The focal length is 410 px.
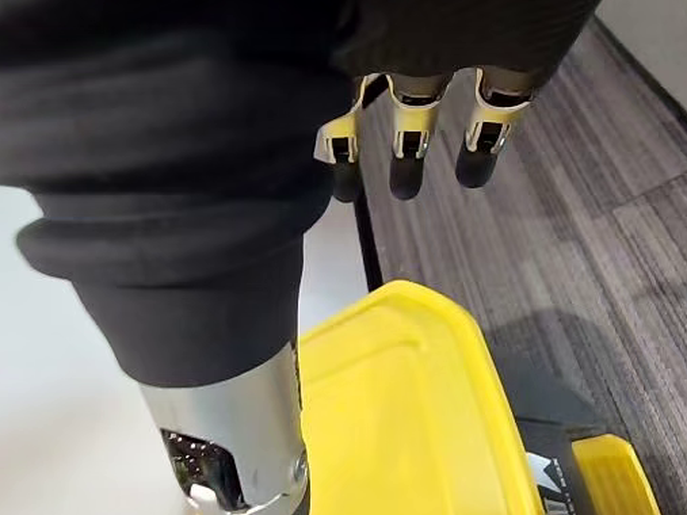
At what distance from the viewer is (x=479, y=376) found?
0.774 feet

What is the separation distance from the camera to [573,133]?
0.707 meters

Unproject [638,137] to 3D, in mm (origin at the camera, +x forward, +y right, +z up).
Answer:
(630, 451, 183)

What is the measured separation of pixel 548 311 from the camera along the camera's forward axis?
63.8cm

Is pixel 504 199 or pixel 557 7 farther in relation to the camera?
pixel 504 199

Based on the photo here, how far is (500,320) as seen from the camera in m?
0.689

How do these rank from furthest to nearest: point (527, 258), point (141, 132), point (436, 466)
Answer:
point (527, 258)
point (436, 466)
point (141, 132)

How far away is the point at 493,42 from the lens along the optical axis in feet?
0.252

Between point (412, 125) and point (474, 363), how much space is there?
0.147m

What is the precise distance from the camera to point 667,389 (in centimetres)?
50.0

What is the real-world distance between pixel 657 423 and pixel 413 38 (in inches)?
24.29

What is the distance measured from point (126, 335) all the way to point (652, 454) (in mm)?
637

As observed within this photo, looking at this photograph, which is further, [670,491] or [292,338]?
[670,491]

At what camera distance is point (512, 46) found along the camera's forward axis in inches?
3.14

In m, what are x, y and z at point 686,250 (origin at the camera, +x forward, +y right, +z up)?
(0.540, 0.455, 0.010)

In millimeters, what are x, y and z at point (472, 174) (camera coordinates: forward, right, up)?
(187, 58, 38)

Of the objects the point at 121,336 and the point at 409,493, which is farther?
the point at 409,493

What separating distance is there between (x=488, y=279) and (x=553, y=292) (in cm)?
11.5

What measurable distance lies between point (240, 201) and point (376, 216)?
957mm

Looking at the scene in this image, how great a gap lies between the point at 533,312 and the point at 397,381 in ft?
1.534

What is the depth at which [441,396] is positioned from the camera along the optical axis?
246mm

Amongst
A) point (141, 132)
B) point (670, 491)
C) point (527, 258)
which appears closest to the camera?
point (141, 132)

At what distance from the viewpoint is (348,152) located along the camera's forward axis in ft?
0.546
